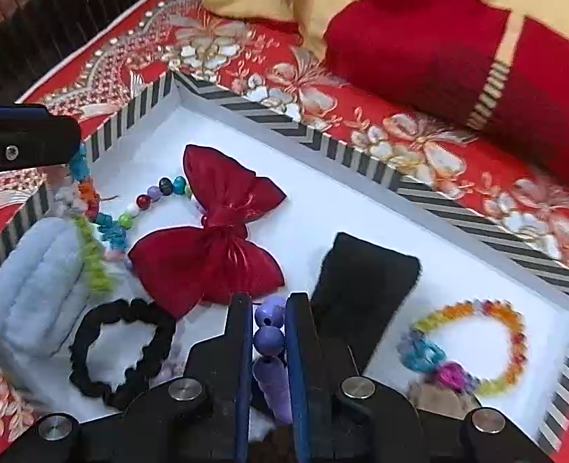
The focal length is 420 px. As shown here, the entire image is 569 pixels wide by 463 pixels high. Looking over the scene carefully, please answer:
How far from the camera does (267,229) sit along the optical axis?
0.262 meters

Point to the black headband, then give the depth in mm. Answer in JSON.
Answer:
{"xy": [361, 275], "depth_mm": 215}

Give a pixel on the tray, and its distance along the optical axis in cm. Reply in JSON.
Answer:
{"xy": [286, 126], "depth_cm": 26.5}

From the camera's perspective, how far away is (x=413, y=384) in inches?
7.65

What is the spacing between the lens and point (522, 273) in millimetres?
234

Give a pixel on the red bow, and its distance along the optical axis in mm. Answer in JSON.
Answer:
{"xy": [215, 241], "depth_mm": 236}

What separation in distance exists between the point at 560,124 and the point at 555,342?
5.88 inches

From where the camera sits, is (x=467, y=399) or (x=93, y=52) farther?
(x=93, y=52)

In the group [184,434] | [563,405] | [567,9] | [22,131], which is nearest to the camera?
[184,434]

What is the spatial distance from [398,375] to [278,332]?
12.1cm

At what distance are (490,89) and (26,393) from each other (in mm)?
348

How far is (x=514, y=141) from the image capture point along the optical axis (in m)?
0.271

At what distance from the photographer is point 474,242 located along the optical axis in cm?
24.2

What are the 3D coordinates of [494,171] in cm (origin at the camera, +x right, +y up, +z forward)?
(15.7, 4.2, 28.4)

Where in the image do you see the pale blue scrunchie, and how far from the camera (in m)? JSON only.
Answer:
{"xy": [37, 296], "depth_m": 0.204}

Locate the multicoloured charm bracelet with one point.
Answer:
(102, 220)

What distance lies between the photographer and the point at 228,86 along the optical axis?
0.326m

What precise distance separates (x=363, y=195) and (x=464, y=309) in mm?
98

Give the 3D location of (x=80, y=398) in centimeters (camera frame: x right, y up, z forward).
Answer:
(-11.6, -9.9, 21.0)

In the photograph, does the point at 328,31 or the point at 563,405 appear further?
the point at 328,31

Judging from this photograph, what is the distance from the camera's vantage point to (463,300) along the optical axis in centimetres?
23.7

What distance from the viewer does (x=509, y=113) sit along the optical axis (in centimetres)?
25.8
